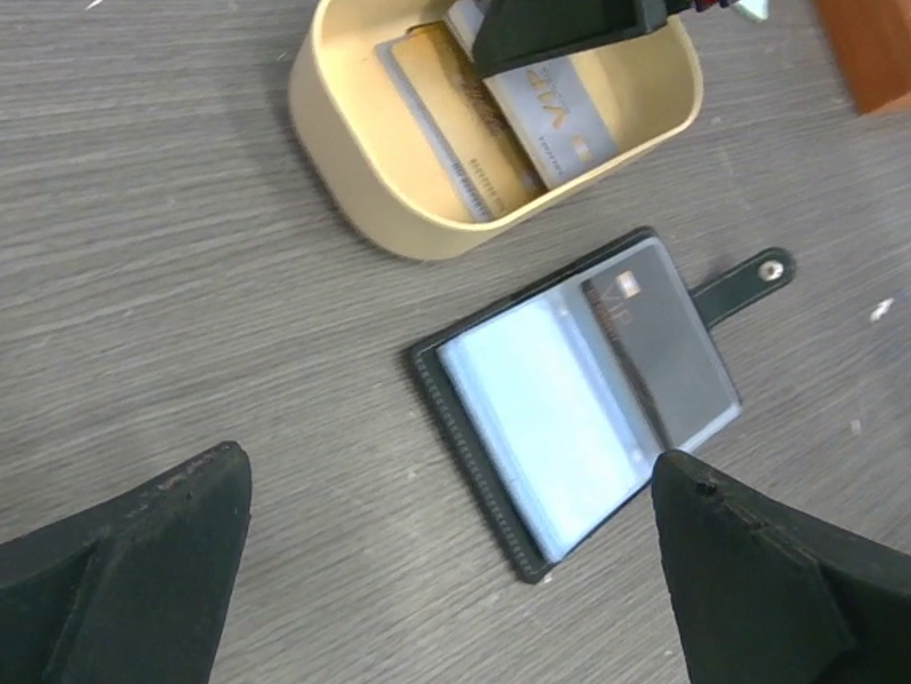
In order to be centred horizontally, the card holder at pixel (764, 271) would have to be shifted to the left.
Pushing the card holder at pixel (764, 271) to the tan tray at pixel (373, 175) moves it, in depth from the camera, closer
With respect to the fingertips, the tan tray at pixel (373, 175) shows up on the left side of the frame.
